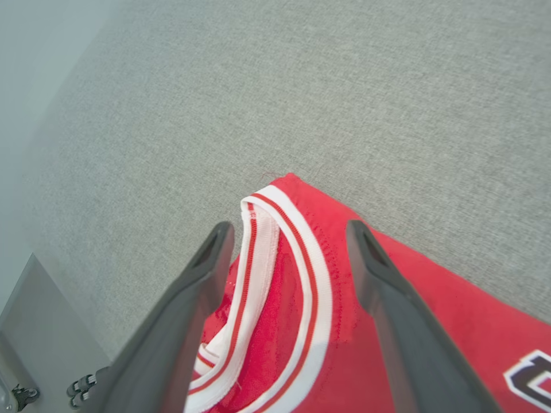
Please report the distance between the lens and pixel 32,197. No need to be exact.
~35cm.

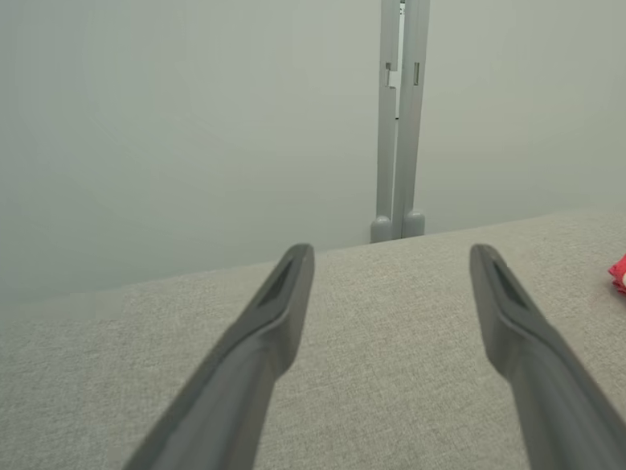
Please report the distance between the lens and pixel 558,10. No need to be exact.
~59cm.

